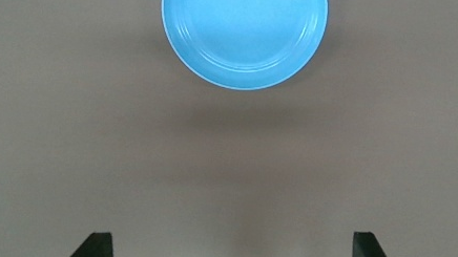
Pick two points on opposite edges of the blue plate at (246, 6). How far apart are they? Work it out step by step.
True size ≈ 19.7 cm
Opposite edges: (162, 7), (327, 7)
Apparent size = 327 − 162 = 165 px
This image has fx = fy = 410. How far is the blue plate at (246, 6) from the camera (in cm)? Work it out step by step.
Distance from the camera = focal length × true size ÷ apparent size = 410 × 19.7 ÷ 165 = 49.0 cm
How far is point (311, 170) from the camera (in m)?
0.585
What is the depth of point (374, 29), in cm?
52.0
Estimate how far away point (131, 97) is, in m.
0.544
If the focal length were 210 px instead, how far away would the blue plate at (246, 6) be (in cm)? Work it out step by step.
Distance from the camera = focal length × true size ÷ apparent size = 210 × 19.7 ÷ 165 = 25.1 cm
